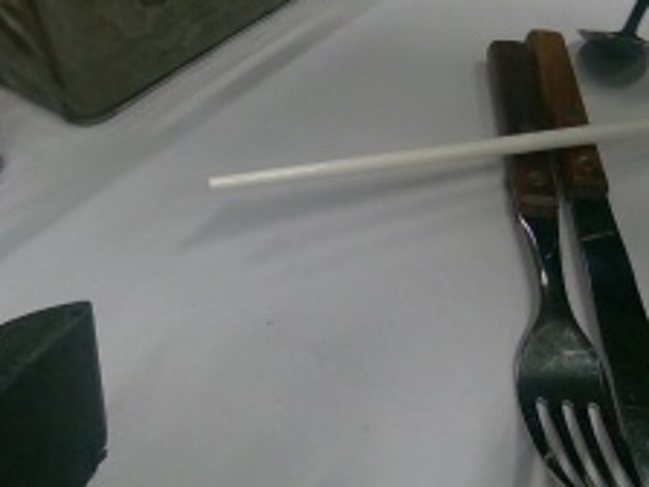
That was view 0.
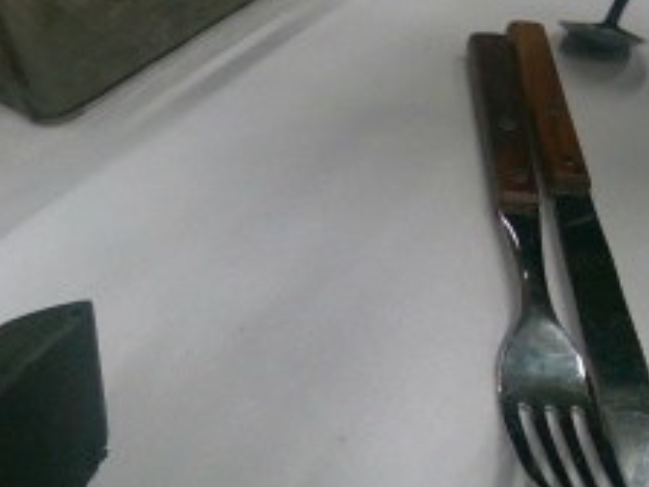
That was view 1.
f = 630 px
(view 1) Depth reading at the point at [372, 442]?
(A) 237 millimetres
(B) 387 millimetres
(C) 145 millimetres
(C) 145 millimetres

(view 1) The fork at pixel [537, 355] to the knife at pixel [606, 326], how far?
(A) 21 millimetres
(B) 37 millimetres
(A) 21 millimetres

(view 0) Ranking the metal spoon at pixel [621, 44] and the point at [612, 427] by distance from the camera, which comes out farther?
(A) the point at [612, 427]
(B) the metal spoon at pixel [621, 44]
(B) the metal spoon at pixel [621, 44]

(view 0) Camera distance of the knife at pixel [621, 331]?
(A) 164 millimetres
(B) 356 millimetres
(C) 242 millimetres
(A) 164 millimetres

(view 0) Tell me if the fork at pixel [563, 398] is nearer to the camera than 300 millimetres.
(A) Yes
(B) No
(A) Yes

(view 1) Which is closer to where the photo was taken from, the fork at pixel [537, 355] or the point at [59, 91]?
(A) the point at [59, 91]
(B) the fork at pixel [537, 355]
(B) the fork at pixel [537, 355]

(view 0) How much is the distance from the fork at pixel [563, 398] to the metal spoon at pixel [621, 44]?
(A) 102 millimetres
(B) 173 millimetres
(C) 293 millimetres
(B) 173 millimetres

